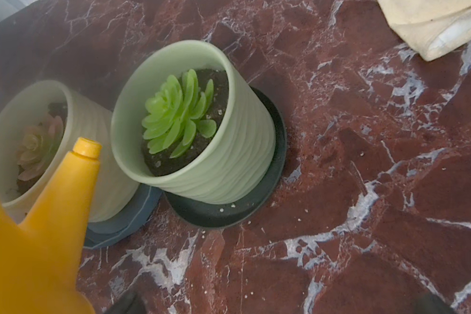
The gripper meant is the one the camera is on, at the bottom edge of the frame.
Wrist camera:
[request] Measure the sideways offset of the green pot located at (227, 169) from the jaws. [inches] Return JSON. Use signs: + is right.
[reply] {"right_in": -1.5}
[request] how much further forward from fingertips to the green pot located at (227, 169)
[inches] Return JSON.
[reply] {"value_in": 4.9}
